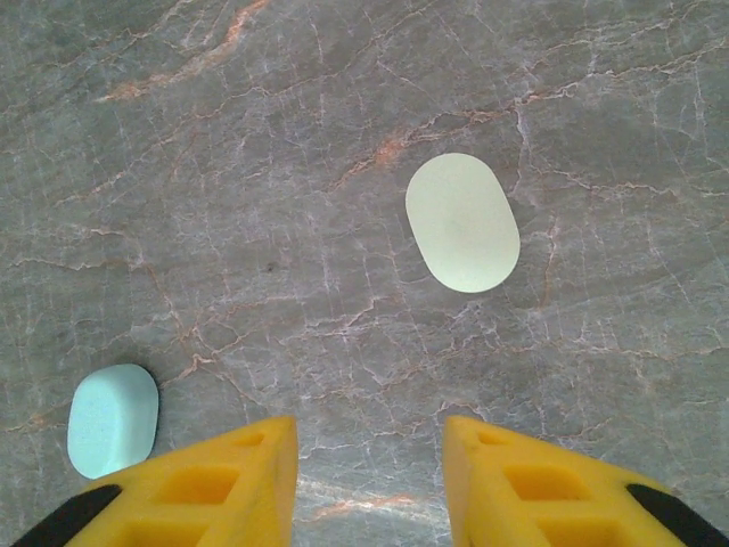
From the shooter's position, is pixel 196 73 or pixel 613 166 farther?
pixel 196 73

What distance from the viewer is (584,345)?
19.1cm

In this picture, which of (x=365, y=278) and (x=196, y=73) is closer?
(x=365, y=278)

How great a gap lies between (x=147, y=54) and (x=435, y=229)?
0.203 m

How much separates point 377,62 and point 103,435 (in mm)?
235

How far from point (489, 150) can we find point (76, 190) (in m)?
0.242

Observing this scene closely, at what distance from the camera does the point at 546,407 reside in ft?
0.641

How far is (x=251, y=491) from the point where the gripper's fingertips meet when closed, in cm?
3.5

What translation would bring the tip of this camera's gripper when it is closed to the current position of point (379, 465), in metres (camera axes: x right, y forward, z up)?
(0.005, 0.122, -0.060)

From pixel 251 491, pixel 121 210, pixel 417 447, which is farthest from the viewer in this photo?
pixel 121 210

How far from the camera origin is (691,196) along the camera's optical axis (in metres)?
0.181

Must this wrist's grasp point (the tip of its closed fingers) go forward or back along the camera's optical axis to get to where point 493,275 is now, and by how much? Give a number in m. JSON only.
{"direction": "forward", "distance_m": 0.085}

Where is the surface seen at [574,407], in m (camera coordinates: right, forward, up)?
(0.089, 0.192, -0.060)

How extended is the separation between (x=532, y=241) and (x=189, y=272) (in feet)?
0.588

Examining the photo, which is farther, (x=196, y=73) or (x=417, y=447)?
(x=196, y=73)

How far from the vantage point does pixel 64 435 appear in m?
0.268

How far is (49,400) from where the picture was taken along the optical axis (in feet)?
0.892

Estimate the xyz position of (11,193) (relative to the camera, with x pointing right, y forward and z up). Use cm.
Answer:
(-22.9, 28.3, 4.9)

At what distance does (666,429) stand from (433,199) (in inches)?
5.33

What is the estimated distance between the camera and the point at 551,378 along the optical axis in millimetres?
195

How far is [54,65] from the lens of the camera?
27.5 centimetres

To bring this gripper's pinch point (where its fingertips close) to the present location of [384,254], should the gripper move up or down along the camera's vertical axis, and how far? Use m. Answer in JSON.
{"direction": "up", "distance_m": 0.042}

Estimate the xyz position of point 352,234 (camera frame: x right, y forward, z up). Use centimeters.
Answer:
(-0.8, 22.1, 1.8)

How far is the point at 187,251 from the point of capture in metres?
0.247

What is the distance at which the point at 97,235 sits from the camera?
0.866ft

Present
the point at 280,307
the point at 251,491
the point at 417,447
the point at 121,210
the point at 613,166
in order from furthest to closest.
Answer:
the point at 121,210
the point at 280,307
the point at 417,447
the point at 613,166
the point at 251,491

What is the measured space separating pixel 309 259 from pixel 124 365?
122mm
